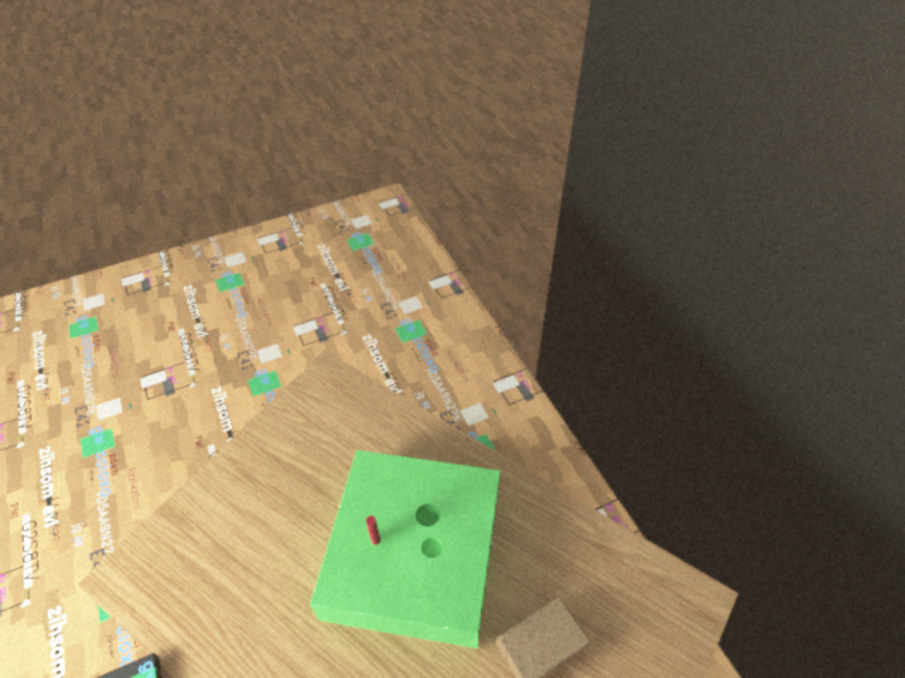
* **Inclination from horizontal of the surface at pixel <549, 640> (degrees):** 0 degrees
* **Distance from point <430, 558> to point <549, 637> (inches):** 4.6 in
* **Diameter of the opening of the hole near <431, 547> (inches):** 0.7 in
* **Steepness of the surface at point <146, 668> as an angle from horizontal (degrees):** 1 degree
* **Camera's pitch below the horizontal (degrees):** 50 degrees
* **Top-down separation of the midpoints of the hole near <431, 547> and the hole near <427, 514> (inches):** 1.2 in
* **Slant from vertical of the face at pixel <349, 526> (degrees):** 90 degrees
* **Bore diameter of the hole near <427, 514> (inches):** 0.9 in
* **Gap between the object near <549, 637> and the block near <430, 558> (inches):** 0.6 in
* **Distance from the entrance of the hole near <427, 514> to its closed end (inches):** 0.6 in
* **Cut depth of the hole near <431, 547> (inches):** 0.2 in
